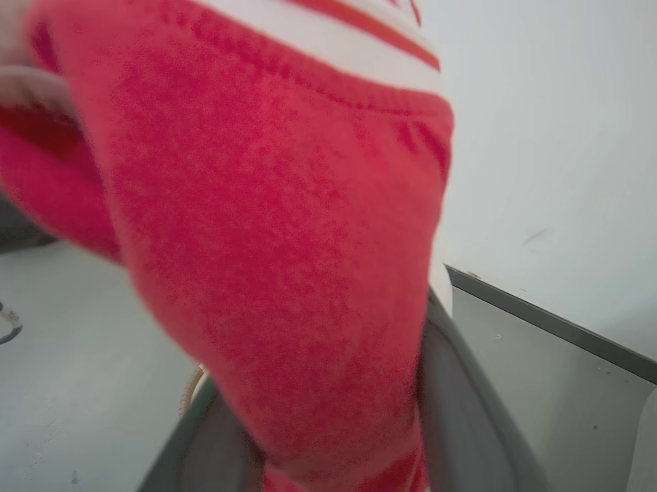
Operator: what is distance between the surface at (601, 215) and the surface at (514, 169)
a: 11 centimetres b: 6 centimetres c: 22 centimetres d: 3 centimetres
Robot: a
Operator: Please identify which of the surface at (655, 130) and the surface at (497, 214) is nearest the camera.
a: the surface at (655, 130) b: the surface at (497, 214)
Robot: a
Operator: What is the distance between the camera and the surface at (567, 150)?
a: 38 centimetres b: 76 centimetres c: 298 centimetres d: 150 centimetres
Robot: a
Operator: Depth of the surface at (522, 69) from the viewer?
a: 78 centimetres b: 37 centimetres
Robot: b
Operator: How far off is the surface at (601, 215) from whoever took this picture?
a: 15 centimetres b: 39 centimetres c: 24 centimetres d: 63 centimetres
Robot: b
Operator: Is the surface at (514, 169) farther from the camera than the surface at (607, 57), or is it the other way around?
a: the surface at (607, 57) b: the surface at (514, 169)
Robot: b
